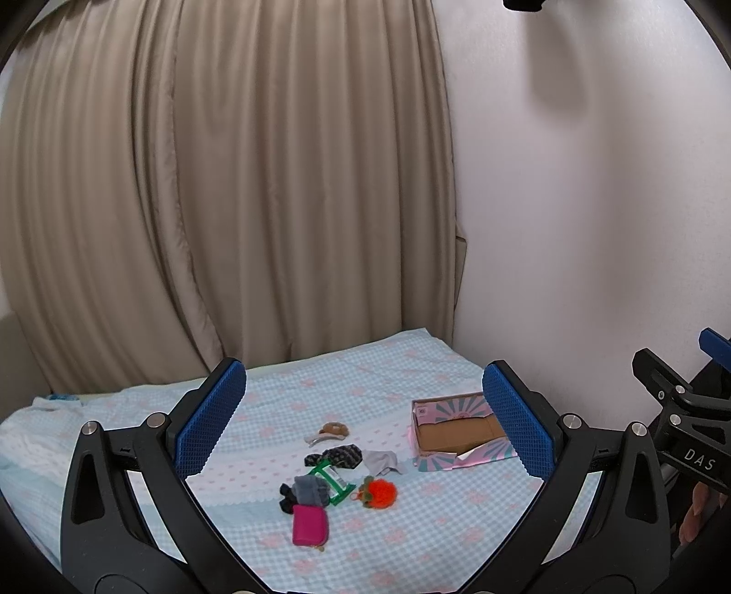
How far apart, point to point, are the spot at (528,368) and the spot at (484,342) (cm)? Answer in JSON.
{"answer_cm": 23.9}
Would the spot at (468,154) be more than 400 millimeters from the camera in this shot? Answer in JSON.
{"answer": true}
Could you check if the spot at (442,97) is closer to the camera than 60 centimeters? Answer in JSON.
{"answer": false}
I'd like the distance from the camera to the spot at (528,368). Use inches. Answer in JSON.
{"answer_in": 34.5}
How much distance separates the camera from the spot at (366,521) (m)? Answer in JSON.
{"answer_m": 0.467}
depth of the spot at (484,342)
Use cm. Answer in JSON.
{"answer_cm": 108.0}
